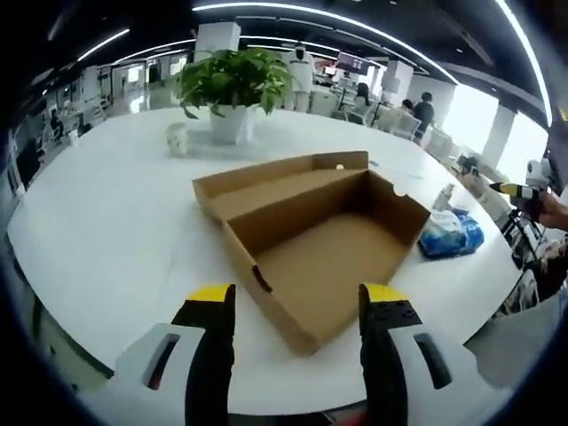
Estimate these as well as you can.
What's the range from the camera to point x=296, y=345? Roughly is fine. Answer: 16 centimeters
Of point x=421, y=238 and point x=406, y=291, is the latter farther from the camera? Answer: Nope
Measure how far point x=321, y=193 and point x=296, y=345 are from each other. Roughly is fine. Answer: 21 centimeters
